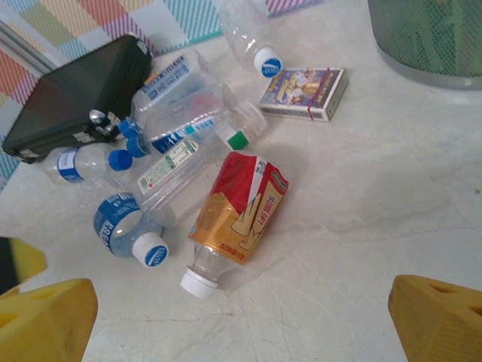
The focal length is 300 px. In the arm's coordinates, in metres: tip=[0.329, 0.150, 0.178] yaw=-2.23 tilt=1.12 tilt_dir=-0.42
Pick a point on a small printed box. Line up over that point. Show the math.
Small printed box: at (305, 84)
Where the gripper would land: (342, 344)
Gap right in the image ~ 0.016 m (measured parallel to the ground, though from here the point appears left of the landing spot)
Gap up in the image ~ 0.254 m
Image right, in the arm's axes = (cos(yaw), sin(yaw)) = (cos(-2.23), sin(-2.23)) = (-0.612, -0.790)
Image up, in the arm's axes = (-sin(yaw), cos(yaw)) = (0.790, -0.612)
Move = gap right * image right + gap up * image up = 0.016 * (-0.612, -0.790) + 0.254 * (0.790, -0.612) = (0.191, -0.168) m
New position = tip + move = (0.329, 0.150) + (0.191, -0.168) = (0.520, -0.018) m
Distance to move = sqrt(0.191**2 + (-0.168)**2) = 0.254 m
Already lined up (within 0.02 m)? 0.254 >= 0.02, so no
